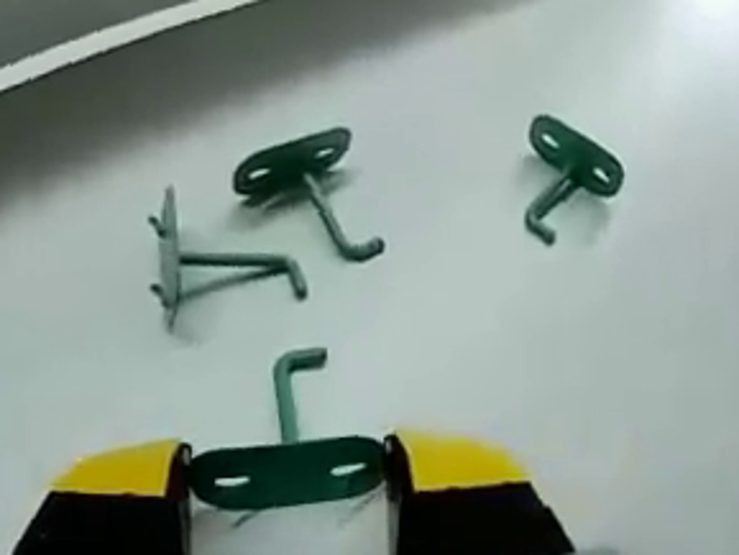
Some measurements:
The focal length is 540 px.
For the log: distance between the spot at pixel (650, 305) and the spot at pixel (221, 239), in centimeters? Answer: about 15cm
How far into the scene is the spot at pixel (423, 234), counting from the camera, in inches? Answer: about 7in
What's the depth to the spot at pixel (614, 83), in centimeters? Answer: about 27cm
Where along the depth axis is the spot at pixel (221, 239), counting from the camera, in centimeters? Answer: about 17cm
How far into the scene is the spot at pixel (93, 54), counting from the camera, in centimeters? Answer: about 23cm
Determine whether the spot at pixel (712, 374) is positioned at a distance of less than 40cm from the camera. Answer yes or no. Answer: yes
